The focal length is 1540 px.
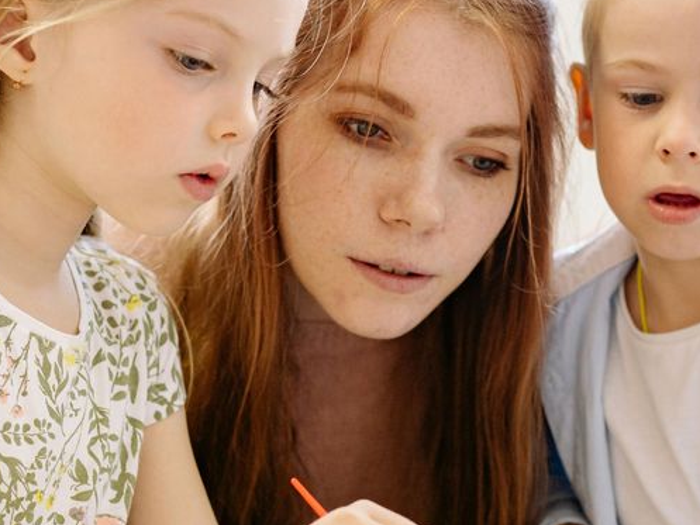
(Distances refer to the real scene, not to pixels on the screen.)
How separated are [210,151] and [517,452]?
390 mm

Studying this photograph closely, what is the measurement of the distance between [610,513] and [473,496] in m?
0.11

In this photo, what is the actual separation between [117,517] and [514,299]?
0.36 meters

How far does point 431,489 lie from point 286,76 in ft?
1.18

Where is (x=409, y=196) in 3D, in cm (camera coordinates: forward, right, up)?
(107, 4, 5)

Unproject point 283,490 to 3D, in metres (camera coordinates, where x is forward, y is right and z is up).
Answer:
(1.19, -0.05, -0.17)

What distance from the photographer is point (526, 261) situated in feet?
3.91

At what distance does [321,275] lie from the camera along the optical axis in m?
1.15

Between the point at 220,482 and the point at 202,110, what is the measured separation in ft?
1.24

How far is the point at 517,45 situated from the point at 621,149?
4.3 inches

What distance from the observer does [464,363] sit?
1231 mm

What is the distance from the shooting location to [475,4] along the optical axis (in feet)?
3.65

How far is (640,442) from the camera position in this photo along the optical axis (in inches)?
46.5

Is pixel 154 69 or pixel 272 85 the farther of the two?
pixel 272 85

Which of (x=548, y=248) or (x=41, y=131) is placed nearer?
(x=41, y=131)

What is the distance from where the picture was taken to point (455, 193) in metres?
1.10

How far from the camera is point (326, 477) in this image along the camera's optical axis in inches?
49.5

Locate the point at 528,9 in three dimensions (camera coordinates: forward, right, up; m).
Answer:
(1.15, 0.13, 0.19)

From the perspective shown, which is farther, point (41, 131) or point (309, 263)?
point (309, 263)

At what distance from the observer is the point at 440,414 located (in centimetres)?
125

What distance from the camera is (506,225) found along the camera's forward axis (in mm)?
1192
